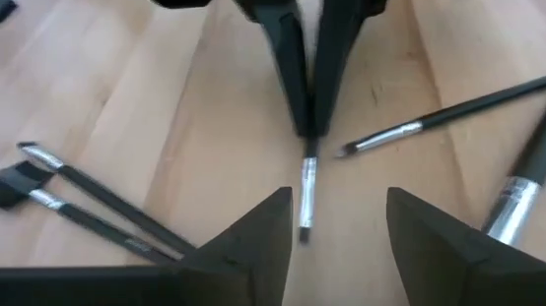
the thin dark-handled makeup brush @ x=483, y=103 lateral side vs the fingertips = Right
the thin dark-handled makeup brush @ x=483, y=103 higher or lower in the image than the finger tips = Higher
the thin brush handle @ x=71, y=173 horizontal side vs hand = Left
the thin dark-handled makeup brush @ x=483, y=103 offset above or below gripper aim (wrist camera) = Up 2.3 cm
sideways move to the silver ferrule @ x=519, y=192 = Right 6.6 cm
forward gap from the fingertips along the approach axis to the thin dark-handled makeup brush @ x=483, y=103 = 4.8 cm
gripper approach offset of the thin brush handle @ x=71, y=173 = 4.3 cm
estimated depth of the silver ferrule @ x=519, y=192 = 11.7 cm
